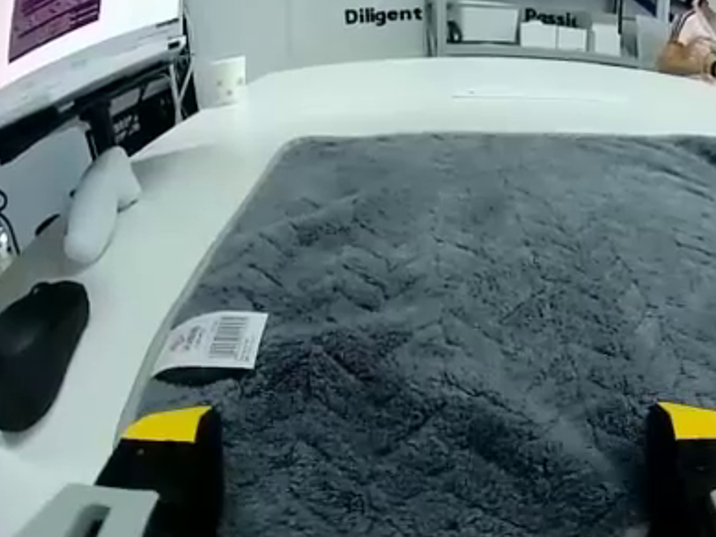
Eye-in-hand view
From where the picture was taken, the tag at (209,344) is about 152 millimetres away.
The z-distance from the camera to pixel (519,242) is 188 millimetres.
A straight line from pixel (174,303) to the tag at (209,344) would be 53 millimetres long.
Pixel (174,303) sits 190 millimetres from the camera.
The camera sees pixel (506,371) at a depth of 126 millimetres.
Taking depth into account, pixel (465,128) and pixel (478,532) are 368 millimetres apart.
Relative to the camera, pixel (478,532) sits at a depth of 84 millimetres.
As the crow flies, pixel (534,17) to pixel (519,242) is 2954 millimetres.
